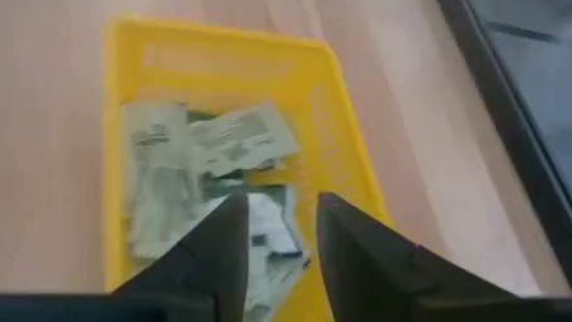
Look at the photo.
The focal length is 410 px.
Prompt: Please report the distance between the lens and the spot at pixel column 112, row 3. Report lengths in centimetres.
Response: around 23.1 cm

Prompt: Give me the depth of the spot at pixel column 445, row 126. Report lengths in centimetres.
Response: around 31.9 cm

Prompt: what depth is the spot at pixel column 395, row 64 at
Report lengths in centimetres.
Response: around 32.8 cm

